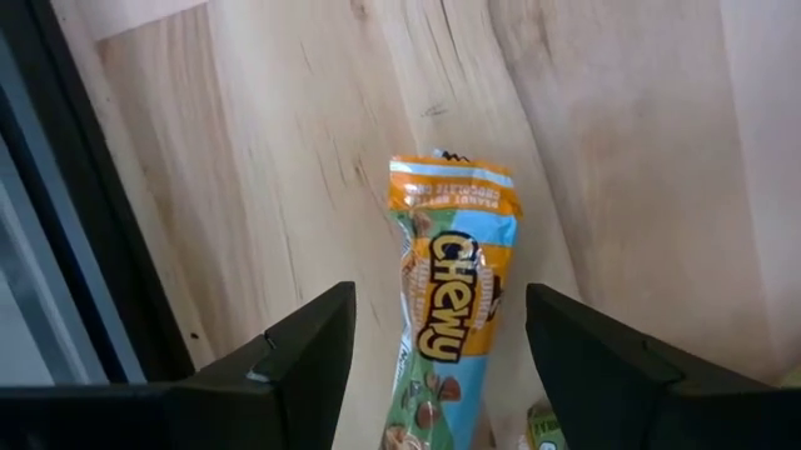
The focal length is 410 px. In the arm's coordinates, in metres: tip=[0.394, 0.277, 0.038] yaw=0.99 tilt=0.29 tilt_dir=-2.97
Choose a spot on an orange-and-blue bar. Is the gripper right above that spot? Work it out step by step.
Orange-and-blue bar: at (453, 275)
Going straight down, the gripper lands at: (441, 299)
Error right in the image ≈ 0.003 m
Error up in the image ≈ 0.008 m
Image right, in the arm's axes = (cos(yaw), sin(yaw)) = (cos(0.99), sin(0.99)) = (0.549, 0.836)
Image up, in the arm's axes = (-sin(yaw), cos(yaw)) = (-0.836, 0.549)
Move = error right · image right + error up · image up = 0.003 · (0.549, 0.836) + 0.008 · (-0.836, 0.549) = (-0.005, 0.007) m
Goal = tip + move = (0.394, 0.277) + (-0.005, 0.007) = (0.389, 0.284) m
Length of the move = √((-0.005)² + 0.007²) = 0.009 m
Lined up (within 0.02 m)? 0.009 < 0.02, so yes
